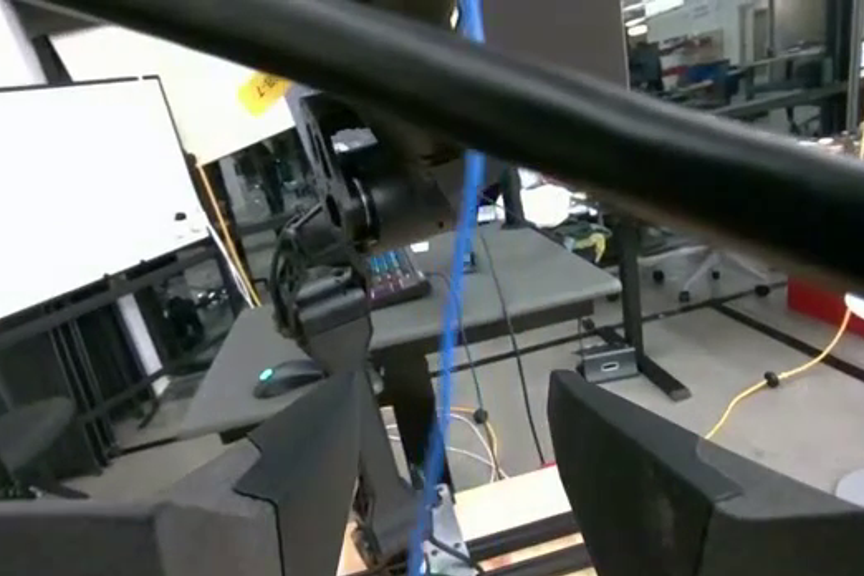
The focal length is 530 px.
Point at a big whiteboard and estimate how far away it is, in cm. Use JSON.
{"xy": [45, 168], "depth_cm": 232.4}
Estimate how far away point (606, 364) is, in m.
2.480
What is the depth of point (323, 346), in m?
0.495
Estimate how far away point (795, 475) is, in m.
1.697
